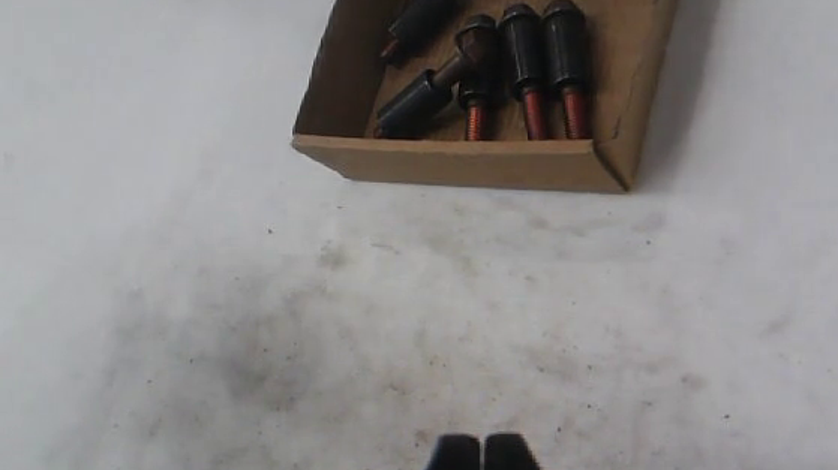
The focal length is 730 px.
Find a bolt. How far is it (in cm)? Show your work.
Pixel: (564, 20)
Edge pixels: (549, 71), (590, 67)
Span in the image = √((590 − 549)² + (71 − 67)²) = 41 px
Physical span ≈ 1.7 cm
Depth = focal length × physical span ÷ span in the image = 730 × 1.7 ÷ 41 = 30.3 cm
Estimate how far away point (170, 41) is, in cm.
48.7
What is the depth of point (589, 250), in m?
0.288
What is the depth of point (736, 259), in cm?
25.9
